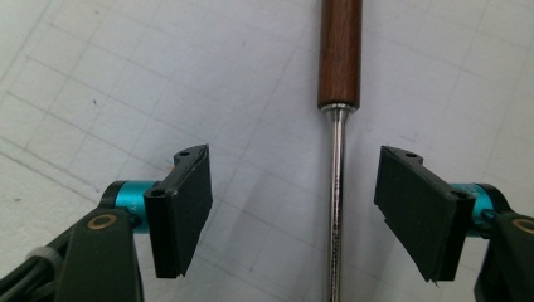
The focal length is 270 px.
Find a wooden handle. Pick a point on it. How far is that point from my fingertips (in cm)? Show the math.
Where the fingertips would meet: pixel (290, 168), depth ~ 11.4 cm
Wooden handle: pixel (340, 61), depth ~ 11.0 cm
Ahead = object depth - fingertip depth = 11.0 - 11.4 = -0.4 cm
Right of the fingertips ~ 2.0 cm
Down from the fingertips ~ -4.4 cm
Straight-line distance = sqrt(ahead**2 + right**2 + down**2) = sqrt((-0.4)**2 + 2.0**2 + (-4.4)**2) = 4.8 cm
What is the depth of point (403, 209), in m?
0.076
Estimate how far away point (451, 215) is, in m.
0.059
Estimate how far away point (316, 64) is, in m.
0.125
